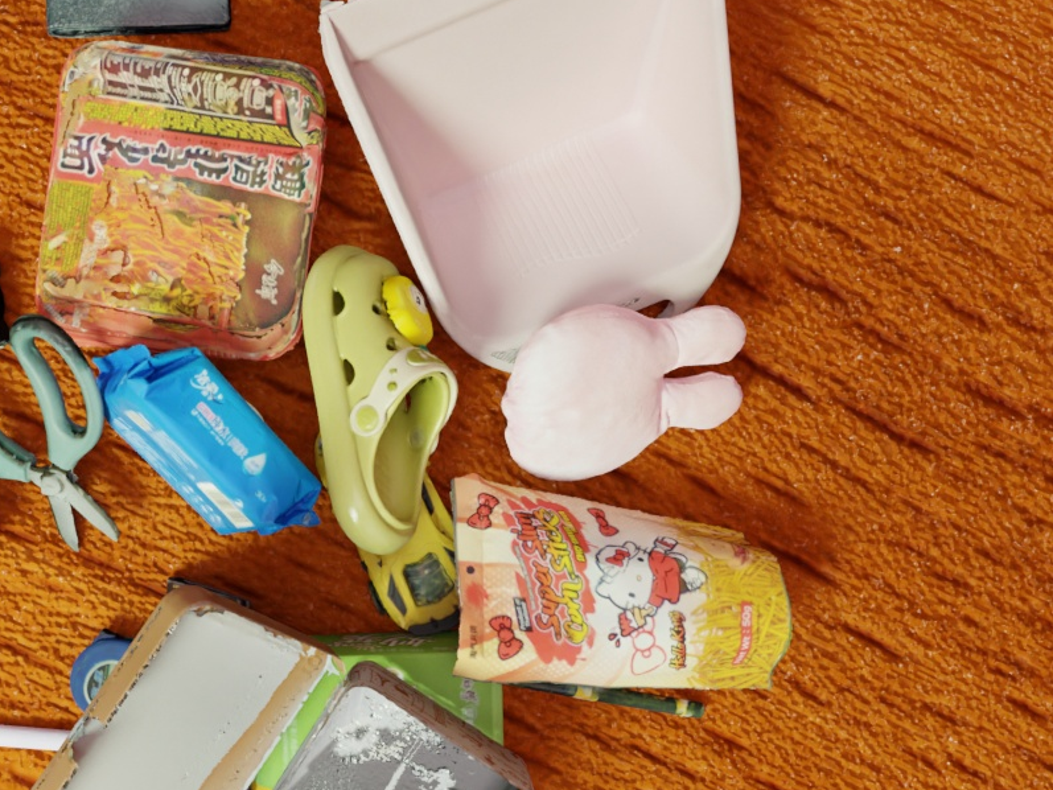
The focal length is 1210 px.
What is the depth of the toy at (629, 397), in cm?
76.5
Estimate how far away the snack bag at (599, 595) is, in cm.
74.3
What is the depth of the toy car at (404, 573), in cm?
77.7
